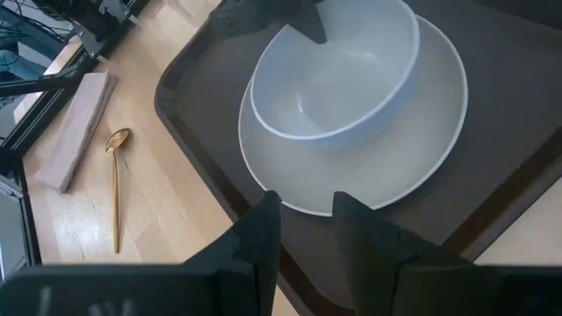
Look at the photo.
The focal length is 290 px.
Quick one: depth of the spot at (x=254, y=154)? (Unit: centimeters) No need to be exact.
31 centimeters
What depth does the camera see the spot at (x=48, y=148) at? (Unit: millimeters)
591 millimeters
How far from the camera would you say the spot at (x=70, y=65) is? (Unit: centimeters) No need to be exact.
62 centimeters
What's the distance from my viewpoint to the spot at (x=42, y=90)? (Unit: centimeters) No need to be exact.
58 centimeters
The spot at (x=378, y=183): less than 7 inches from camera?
no
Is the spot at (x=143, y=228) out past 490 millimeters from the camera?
no
